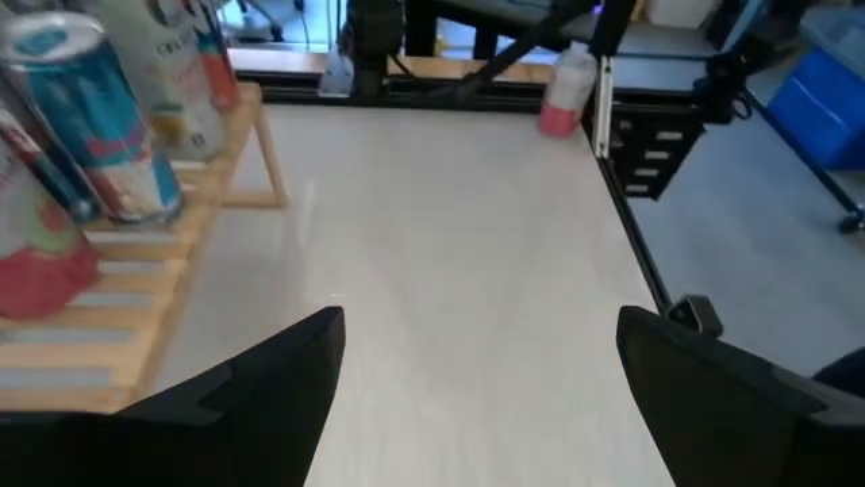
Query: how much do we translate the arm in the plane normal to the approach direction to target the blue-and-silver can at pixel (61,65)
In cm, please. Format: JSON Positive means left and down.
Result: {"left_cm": 20.2, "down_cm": -6.7}
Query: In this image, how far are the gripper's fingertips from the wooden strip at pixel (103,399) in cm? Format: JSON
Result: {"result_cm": 24.8}
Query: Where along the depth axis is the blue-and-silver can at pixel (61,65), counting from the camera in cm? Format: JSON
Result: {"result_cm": 22.0}
